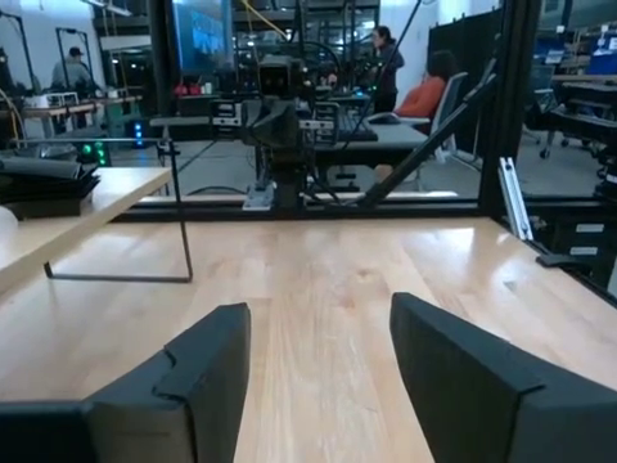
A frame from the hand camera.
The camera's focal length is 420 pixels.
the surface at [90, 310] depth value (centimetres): 46.2
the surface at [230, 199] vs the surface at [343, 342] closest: surface at [343, 342]
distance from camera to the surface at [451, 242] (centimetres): 65.1
